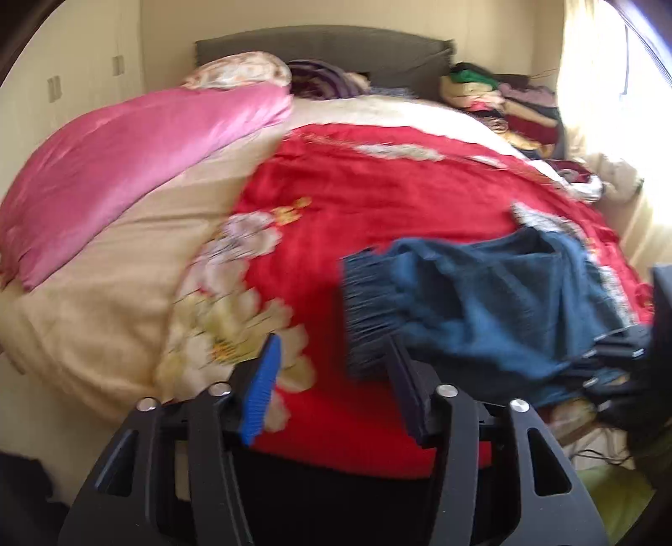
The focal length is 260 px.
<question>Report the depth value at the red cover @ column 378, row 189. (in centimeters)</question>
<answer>~36.2 cm</answer>
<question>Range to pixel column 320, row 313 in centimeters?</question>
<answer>~21.8 cm</answer>
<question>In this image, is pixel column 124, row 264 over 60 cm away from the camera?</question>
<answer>no</answer>
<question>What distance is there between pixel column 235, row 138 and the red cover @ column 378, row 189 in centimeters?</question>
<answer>~48.6 cm</answer>
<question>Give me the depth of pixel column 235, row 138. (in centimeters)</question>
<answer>~60.5 cm</answer>
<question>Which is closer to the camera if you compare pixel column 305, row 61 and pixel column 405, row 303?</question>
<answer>pixel column 405, row 303</answer>
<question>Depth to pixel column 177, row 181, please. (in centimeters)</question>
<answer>~43.2 cm</answer>
